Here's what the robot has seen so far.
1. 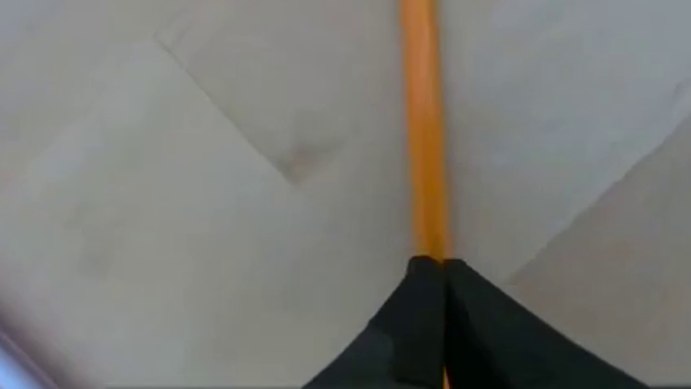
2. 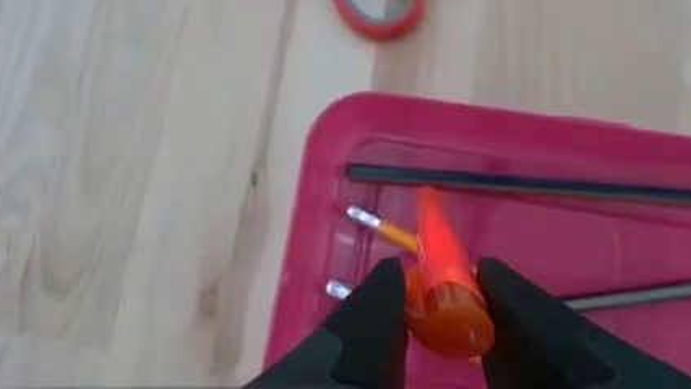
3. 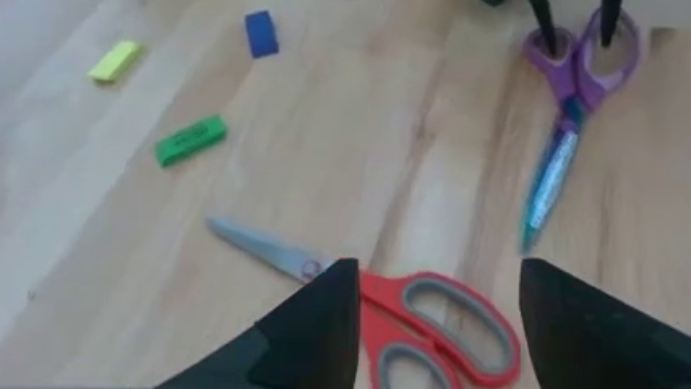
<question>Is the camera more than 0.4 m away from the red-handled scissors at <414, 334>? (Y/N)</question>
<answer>N</answer>
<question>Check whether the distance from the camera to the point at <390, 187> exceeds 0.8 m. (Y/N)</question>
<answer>N</answer>
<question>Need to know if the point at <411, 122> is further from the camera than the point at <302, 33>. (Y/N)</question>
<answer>N</answer>
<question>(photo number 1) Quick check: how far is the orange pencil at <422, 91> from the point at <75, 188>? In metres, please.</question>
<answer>My estimate is 0.079 m.</answer>
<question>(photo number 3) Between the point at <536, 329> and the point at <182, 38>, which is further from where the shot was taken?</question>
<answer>Probably the point at <182, 38>.</answer>
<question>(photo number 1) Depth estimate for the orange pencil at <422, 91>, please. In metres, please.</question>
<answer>About 0.107 m from the camera.</answer>
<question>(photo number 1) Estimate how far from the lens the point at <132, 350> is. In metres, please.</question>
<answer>Roughly 0.121 m from the viewpoint.</answer>
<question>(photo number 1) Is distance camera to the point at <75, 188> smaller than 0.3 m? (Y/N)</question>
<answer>Y</answer>
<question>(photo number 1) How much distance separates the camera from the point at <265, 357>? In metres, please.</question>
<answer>The point at <265, 357> sits about 0.117 m away.</answer>
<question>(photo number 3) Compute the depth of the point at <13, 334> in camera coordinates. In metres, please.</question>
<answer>Roughly 0.308 m from the viewpoint.</answer>
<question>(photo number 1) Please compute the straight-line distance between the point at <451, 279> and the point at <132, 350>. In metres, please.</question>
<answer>I get 0.075 m.</answer>
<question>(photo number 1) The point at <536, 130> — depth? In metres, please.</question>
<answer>I'd say 0.106 m.</answer>
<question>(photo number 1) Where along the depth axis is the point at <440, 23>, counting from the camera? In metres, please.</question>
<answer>Looks like 0.108 m.</answer>
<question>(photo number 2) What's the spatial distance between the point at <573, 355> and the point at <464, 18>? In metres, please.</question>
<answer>I get 0.208 m.</answer>
